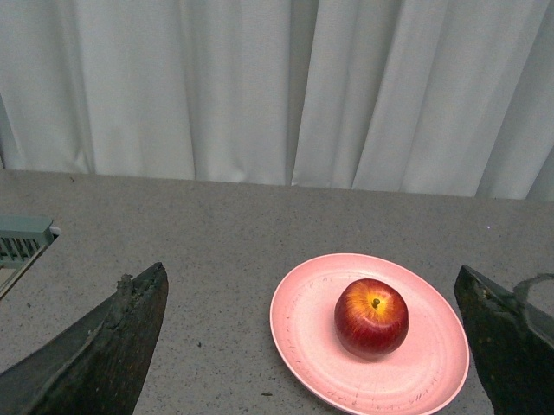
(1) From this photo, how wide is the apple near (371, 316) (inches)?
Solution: 3.0 in
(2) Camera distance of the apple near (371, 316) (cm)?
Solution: 34.9 cm
